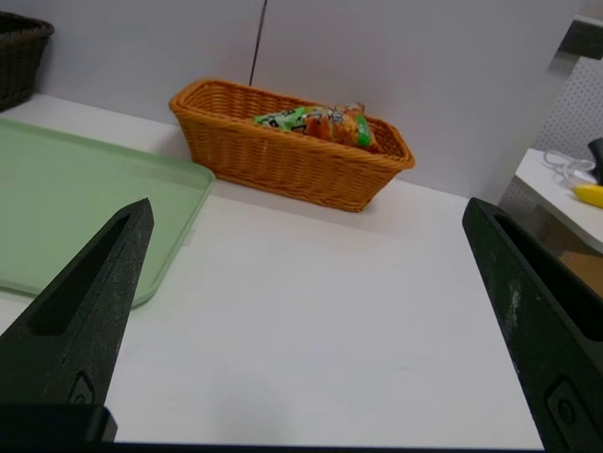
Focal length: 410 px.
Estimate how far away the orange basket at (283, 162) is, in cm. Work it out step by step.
Actual span: about 25.4 cm
Edge pixels: (177, 118), (397, 173)
Apparent span = sqrt((397 - 177)^2 + (173 - 118)^2) = 227 px
Distance = focal length * actual span / apparent span = 410 * 25.4 / 227 = 45.9 cm
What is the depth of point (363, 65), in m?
0.585
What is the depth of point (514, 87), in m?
0.581
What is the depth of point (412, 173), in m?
0.652
